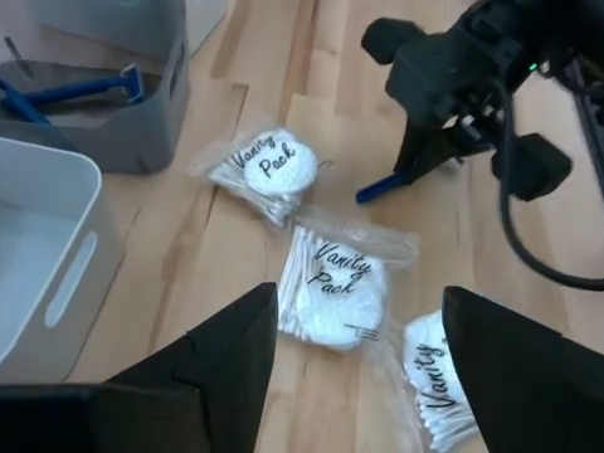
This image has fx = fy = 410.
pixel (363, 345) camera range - 12 in
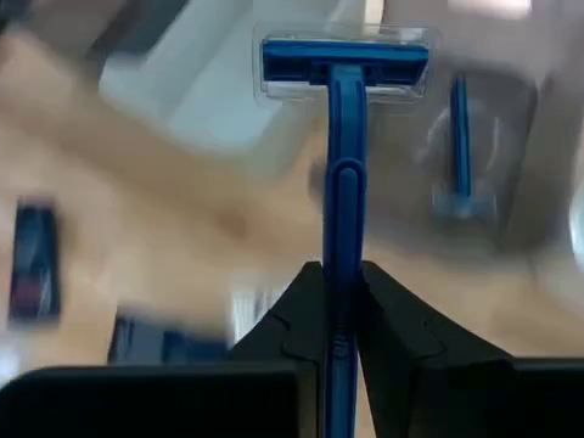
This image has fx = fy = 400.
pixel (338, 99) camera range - 4 in
